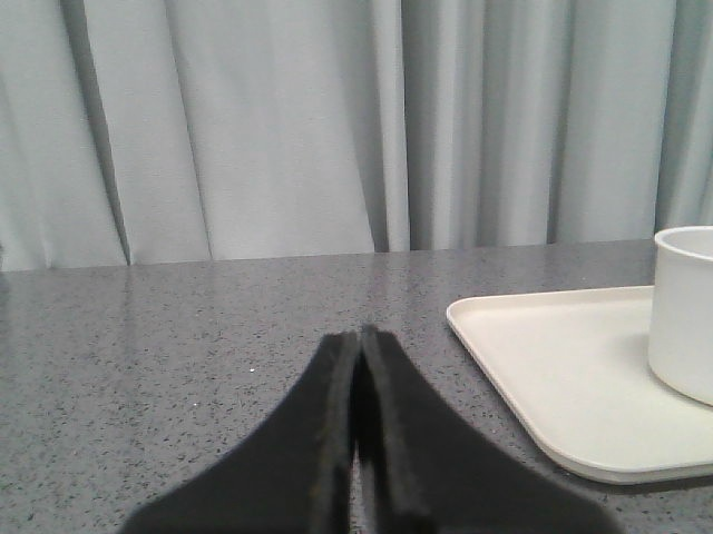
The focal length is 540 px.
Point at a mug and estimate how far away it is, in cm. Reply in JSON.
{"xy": [686, 310], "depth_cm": 30.4}
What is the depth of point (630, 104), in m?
0.644
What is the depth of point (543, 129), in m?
0.642
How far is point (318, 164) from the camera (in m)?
0.619
